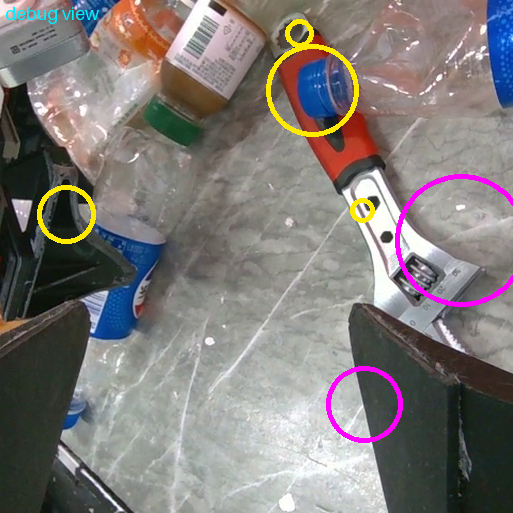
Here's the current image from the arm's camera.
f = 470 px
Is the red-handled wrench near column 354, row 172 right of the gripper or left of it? Right
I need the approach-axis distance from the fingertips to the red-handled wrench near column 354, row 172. About 11.4 cm
